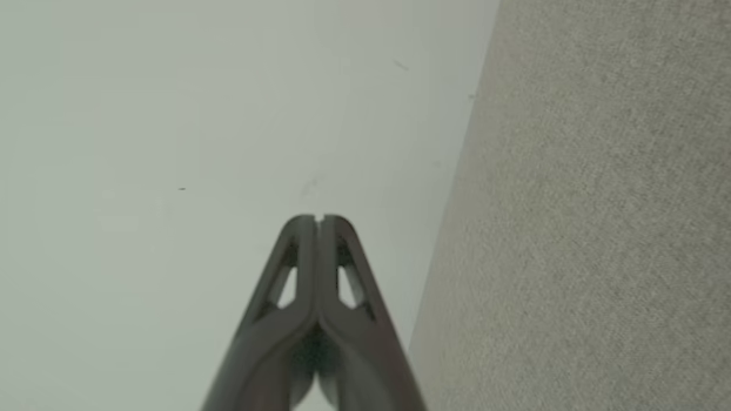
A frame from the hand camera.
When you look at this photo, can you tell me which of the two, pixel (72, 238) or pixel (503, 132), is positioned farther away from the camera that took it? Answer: pixel (72, 238)
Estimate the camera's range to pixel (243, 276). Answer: 30.8 in
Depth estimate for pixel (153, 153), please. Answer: 27.0 in
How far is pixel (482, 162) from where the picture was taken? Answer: 14.3 in
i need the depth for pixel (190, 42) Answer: 24.7 in
